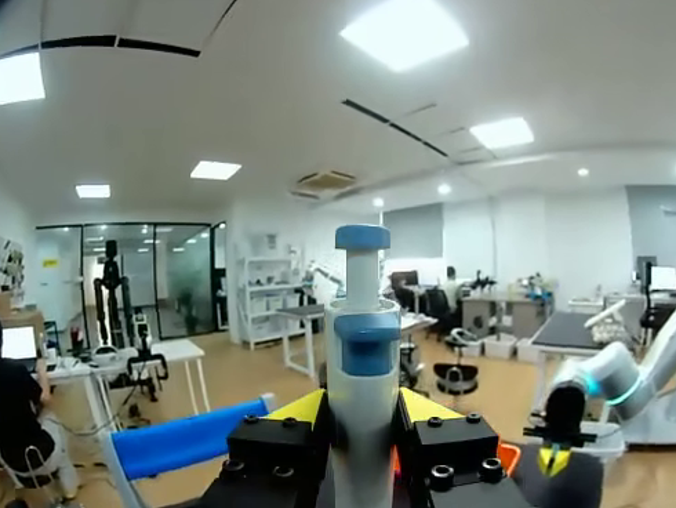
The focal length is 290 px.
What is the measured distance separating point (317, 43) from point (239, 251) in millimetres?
3732

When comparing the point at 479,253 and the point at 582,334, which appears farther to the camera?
the point at 479,253

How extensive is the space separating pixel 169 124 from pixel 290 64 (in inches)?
53.57

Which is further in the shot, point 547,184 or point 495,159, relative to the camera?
point 547,184

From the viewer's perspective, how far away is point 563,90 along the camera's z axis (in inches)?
63.65

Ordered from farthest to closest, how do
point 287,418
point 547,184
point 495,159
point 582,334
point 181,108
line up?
point 547,184, point 495,159, point 181,108, point 582,334, point 287,418

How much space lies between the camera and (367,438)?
0.093 m

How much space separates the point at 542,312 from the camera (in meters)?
3.154

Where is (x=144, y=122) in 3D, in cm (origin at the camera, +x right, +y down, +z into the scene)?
(-180.4, -126.0, 208.0)

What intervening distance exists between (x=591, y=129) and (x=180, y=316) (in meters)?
6.932

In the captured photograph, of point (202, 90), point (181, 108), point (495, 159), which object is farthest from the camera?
point (495, 159)

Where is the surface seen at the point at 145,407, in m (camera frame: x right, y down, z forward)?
(-1.913, 1.411, 2.098)

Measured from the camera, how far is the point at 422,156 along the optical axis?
11.710 ft

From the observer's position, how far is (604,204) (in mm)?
3180

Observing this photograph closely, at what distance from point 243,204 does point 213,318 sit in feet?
7.697

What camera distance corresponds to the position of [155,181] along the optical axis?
3564mm

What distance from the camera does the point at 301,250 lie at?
5.393 meters

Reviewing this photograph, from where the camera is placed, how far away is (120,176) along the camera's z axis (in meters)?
3.086

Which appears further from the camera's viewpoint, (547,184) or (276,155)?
(547,184)

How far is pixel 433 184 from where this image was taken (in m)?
4.445

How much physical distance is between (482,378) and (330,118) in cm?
305.2

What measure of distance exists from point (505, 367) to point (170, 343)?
11.141ft

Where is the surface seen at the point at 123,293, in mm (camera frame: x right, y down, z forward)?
(-2288, 346, 2483)
